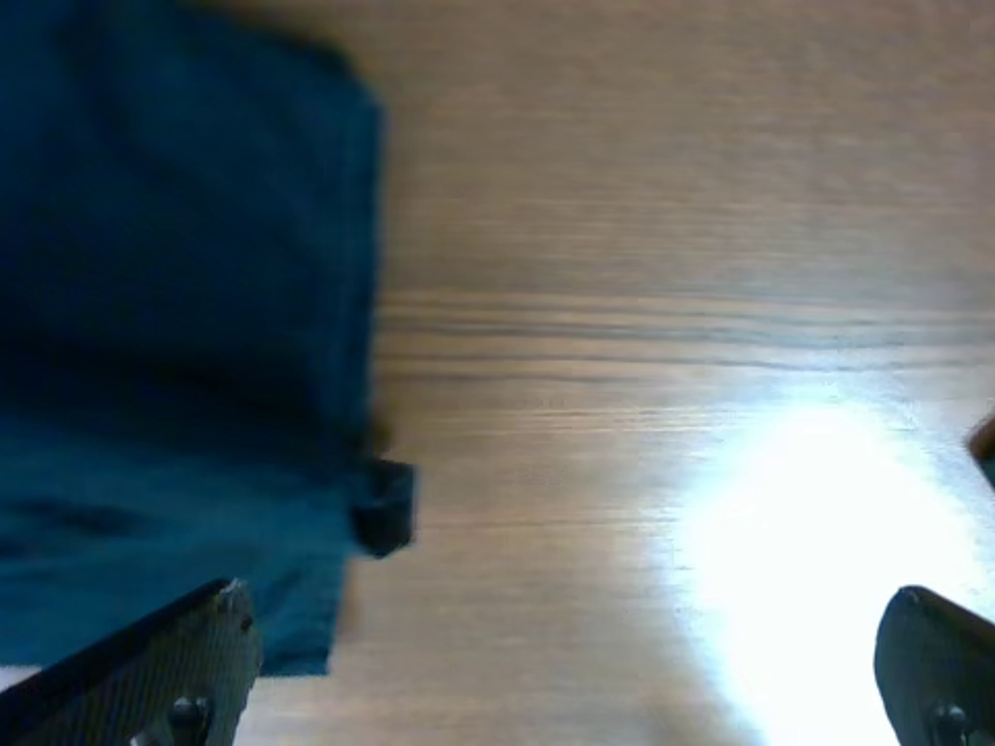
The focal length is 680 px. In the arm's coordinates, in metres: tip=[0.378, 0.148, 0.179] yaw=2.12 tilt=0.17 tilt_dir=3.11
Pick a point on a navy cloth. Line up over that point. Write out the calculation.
Navy cloth: pixel (146, 141)
Where the gripper would land: (526, 324)
Error right in the image ≈ -0.135 m
Error up in the image ≈ 0.071 m
Image right, in the arm's axes = (cos(yaw), sin(yaw)) = (cos(2.12), sin(2.12)) = (-0.522, 0.853)
Image up, in the arm's axes = (-sin(yaw), cos(yaw)) = (-0.853, -0.522)
Move = error right × image right + error up × image up = -0.135 × (-0.522, 0.853) + 0.071 × (-0.853, -0.522) = (0.010, -0.152) m
Target = tip + move = (0.378, 0.148) + (0.010, -0.152) = (0.388, -0.004) m
Length of the move = √(0.010² + (-0.152)²) = 0.152 m
Lined up before the move (within 0.02 m)? 0.152 ≥ 0.02, so no
